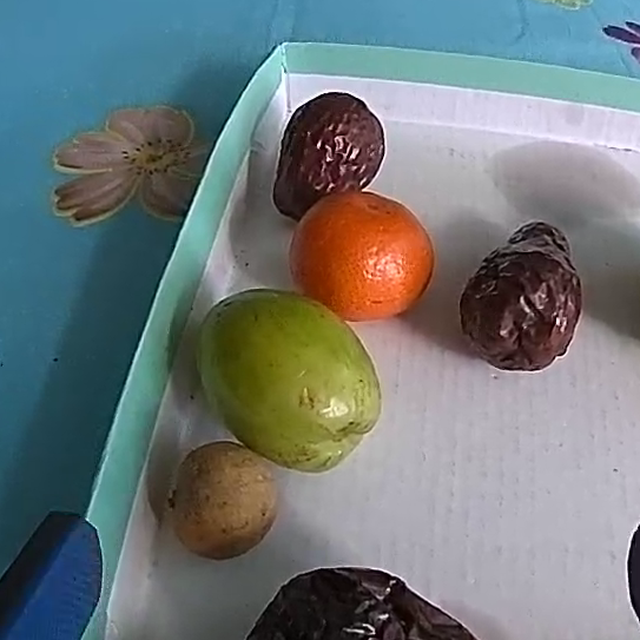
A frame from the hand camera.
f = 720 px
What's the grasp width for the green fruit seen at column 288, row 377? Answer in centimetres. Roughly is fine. 5 centimetres
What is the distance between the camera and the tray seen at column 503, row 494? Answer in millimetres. 175 millimetres
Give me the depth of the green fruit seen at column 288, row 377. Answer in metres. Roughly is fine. 0.16 metres
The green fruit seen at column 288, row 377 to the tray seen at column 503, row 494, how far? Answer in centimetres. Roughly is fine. 6 centimetres
